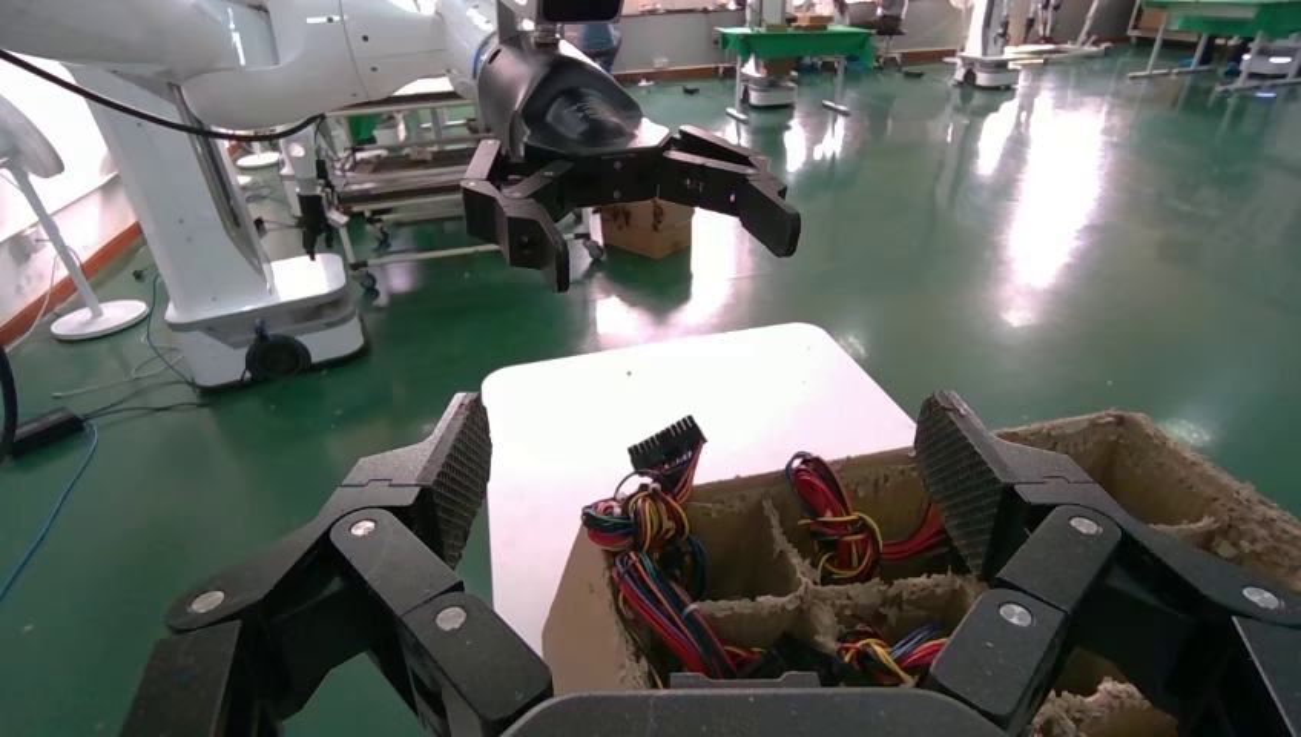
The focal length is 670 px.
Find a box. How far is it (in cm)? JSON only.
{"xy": [643, 226], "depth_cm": 303.9}
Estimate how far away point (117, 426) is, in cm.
216.5
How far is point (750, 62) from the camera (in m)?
5.715
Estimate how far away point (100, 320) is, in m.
2.757
